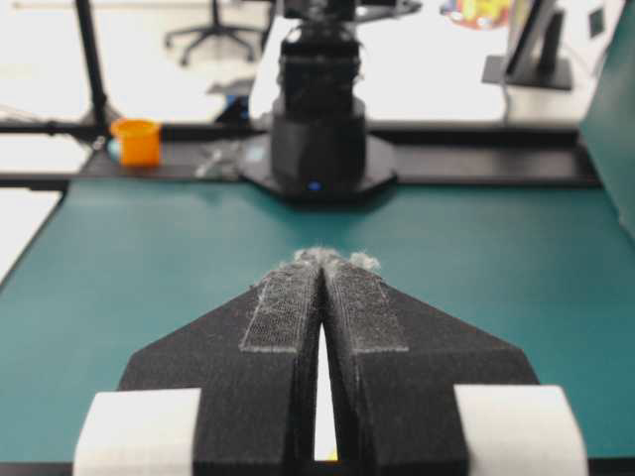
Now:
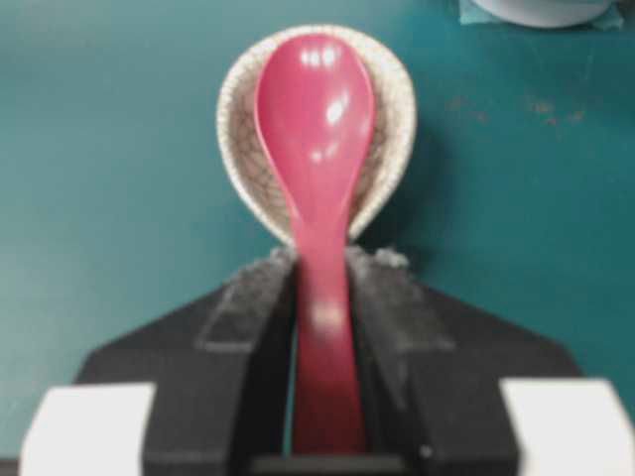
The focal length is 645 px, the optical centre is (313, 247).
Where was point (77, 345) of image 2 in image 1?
out of view
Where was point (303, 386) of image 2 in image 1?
out of view
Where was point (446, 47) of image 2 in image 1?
out of view
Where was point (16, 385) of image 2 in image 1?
out of view
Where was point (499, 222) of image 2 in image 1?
out of view
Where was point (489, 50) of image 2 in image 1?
out of view
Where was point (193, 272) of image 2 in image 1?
out of view
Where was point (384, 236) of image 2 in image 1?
out of view
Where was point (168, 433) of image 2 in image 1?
on the gripper
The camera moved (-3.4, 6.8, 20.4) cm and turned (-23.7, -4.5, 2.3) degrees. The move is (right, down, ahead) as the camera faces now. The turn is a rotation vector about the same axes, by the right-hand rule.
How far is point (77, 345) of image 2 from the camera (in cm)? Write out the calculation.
Match in image 1: out of view, so can't triangulate
Depth ≈ 19.0 cm
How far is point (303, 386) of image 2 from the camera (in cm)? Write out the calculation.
Match in image 1: out of view, so can't triangulate
Depth ≈ 14.3 cm
